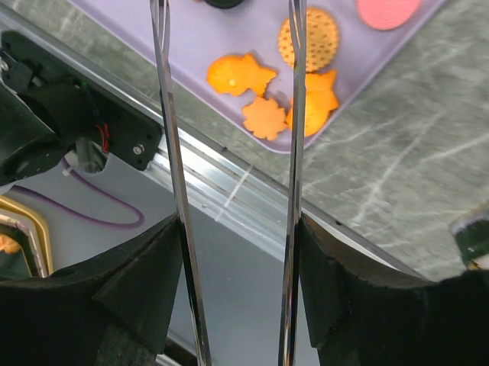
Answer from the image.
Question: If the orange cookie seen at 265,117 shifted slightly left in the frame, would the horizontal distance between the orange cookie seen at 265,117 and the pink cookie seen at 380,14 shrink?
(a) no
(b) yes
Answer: (a)

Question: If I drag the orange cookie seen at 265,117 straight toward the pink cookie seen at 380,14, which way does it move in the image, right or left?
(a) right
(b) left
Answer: (a)

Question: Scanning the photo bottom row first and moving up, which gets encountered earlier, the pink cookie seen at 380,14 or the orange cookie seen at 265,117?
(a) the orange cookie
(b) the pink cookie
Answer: (a)

